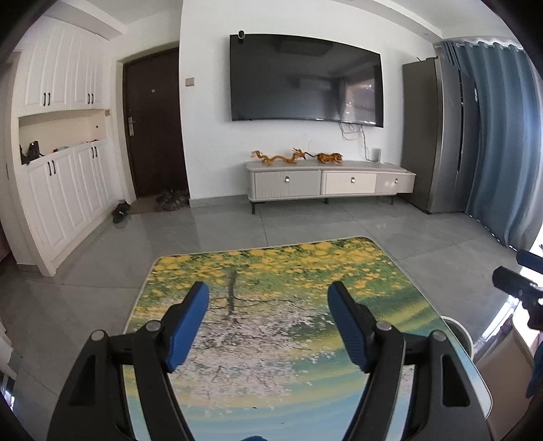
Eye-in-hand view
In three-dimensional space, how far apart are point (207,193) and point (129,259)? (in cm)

~101.5 cm

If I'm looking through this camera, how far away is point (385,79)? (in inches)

~62.7 in

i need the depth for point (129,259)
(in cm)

~125.1 cm

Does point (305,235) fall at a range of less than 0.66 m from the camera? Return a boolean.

False

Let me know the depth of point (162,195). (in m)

~2.114 m

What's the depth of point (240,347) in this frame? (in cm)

~28.2 cm

